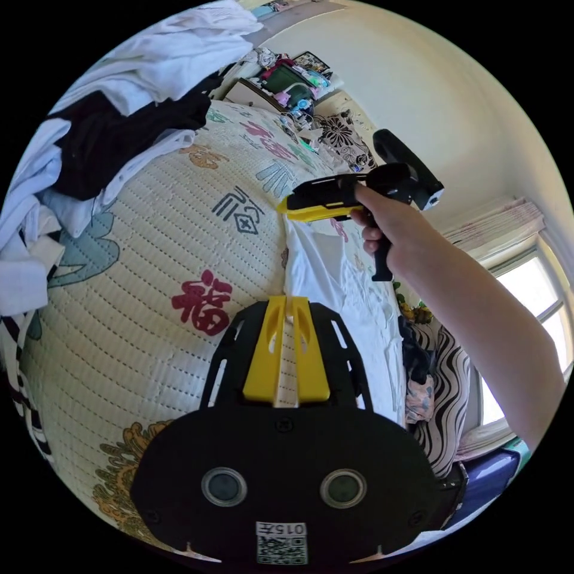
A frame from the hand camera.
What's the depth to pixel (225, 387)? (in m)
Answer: 0.061 m
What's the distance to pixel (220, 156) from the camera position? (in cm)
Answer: 20.5 cm
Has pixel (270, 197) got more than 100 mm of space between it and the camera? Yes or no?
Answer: yes
